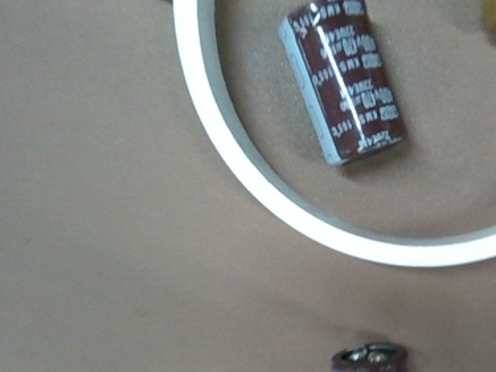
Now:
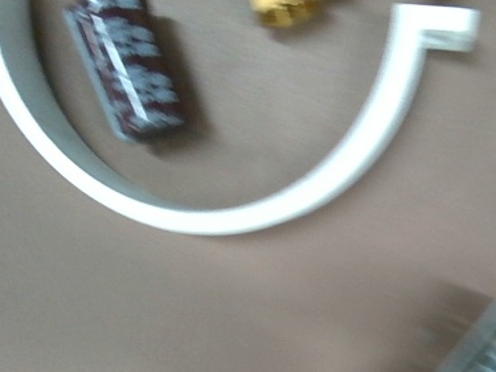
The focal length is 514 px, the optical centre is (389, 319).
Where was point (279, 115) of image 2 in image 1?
[494, 130]
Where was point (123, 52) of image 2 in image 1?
[348, 64]
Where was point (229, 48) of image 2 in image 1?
[440, 55]
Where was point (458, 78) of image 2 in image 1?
out of view
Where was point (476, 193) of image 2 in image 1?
out of view
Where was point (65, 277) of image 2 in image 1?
[240, 314]
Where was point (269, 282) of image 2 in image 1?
[470, 316]
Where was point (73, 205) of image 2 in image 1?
[253, 235]
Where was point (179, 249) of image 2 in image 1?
[370, 281]
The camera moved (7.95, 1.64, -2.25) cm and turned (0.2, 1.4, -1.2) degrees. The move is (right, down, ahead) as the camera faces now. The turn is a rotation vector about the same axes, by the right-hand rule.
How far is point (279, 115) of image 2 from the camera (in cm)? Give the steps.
Match in image 1: (494, 130)
Lens distortion: small
Corrected for the turn = (494, 130) rotated by (-0.2, -1.4, 1.2) degrees = (485, 135)
Disparity in x = 485 - 279 = 206 px
Pixels from centre = 485 - 389 = 96 px
Depth = (focal length * move right - pixels from centre * move ahead) / disparity = (514 * 7.95 - 96 * (-2.25)) / 206 = (4086.3 - (-216)) / 206 = 4302.3 / 206 = 20.9 cm
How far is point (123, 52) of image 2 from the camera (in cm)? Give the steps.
Match in image 1: (348, 64)
Lens distortion: small
Corrected for the turn = (348, 64) rotated by (-0.2, -1.4, 1.2) degrees = (341, 65)
Disparity in x = 341 - 123 = 218 px
Pixels from centre = 341 - 389 = -48 px
Depth = (focal length * move right - pixels from centre * move ahead) / disparity = (514 * 7.95 - (-48) * (-2.25)) / 218 = (4086.3 - 108) / 218 = 3978.3 / 218 = 18.2 cm
